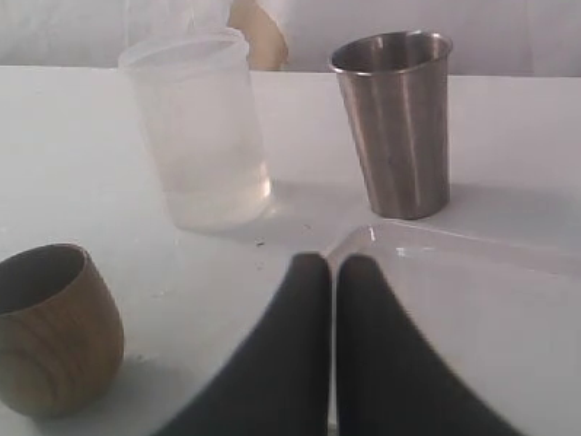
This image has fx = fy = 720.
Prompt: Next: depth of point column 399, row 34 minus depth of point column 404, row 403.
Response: 440 millimeters

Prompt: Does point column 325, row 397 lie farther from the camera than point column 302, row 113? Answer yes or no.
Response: no

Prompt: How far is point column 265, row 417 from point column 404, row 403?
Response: 15 millimeters

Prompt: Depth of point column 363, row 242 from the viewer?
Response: 515 millimeters

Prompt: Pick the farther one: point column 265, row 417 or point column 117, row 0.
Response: point column 117, row 0

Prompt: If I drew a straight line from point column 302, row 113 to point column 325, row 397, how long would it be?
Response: 698 millimeters

